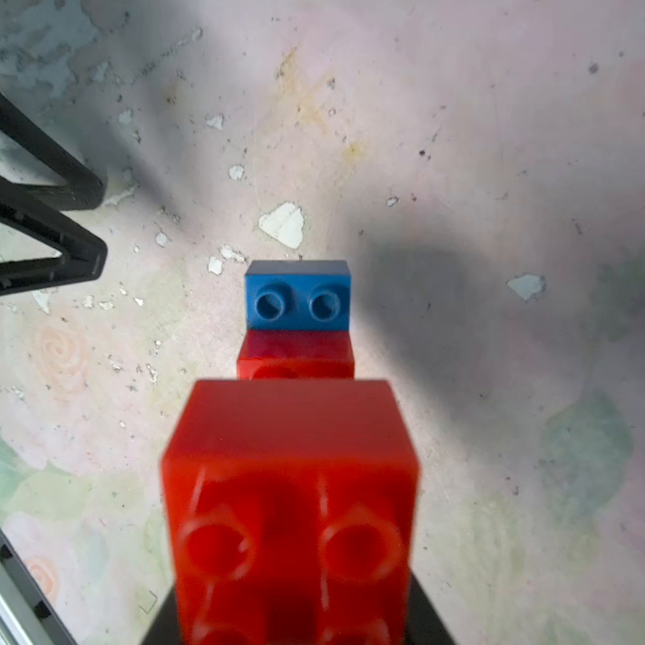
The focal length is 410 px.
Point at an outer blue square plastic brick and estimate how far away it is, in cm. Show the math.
Position in the image: (296, 292)
Edges: (246, 295), (349, 295)
Size in the image = 349 - 246 = 103 px
True size ≈ 2.5 cm
Distance = focal length × true size / size in the image = 410 × 2.5 / 103 = 10.0 cm
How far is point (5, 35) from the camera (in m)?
0.22
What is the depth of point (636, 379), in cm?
15.2
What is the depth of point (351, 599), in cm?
5.4
